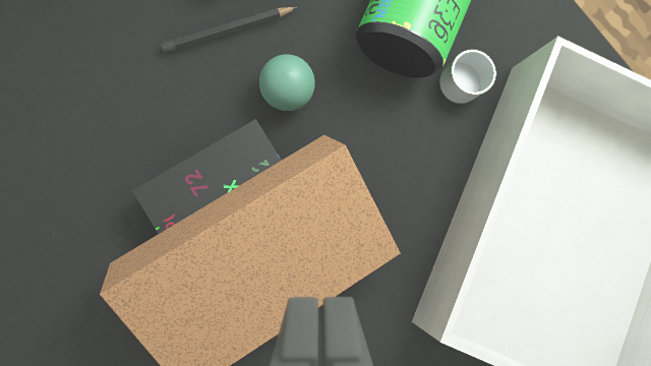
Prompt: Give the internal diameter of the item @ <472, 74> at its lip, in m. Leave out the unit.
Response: 0.03

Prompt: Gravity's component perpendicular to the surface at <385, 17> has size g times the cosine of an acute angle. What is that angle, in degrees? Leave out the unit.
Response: 36

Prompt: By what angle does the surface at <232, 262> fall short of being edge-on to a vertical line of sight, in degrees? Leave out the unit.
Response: 67

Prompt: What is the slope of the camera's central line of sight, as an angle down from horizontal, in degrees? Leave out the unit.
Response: 82

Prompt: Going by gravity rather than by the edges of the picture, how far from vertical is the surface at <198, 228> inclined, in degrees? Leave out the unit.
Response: 24

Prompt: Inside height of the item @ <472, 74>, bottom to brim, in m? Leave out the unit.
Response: 0.02

